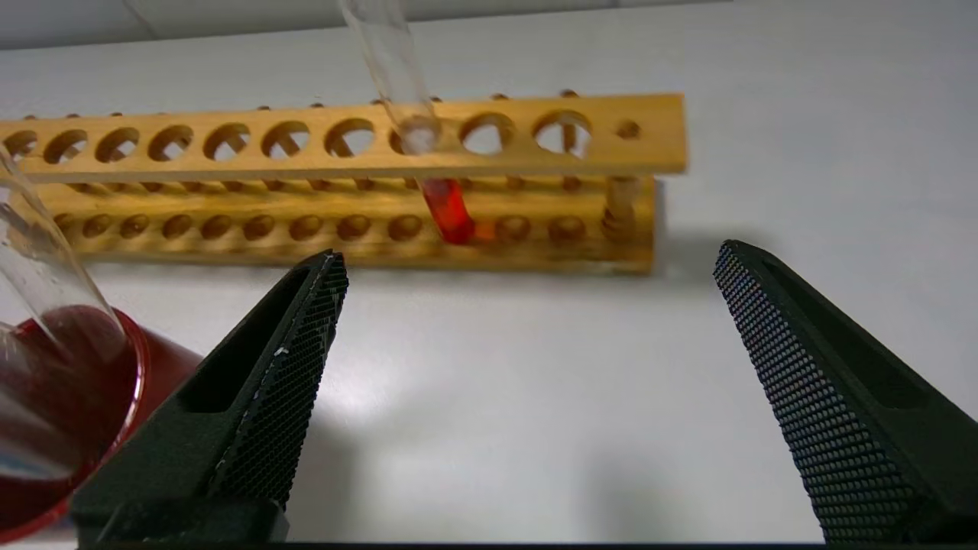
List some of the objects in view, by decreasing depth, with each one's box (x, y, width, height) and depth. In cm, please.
1. wooden test tube rack: [0, 93, 686, 181], 26.7 cm
2. red cup: [0, 310, 201, 234], 17.0 cm
3. clear test tube: [339, 0, 135, 244], 15.5 cm

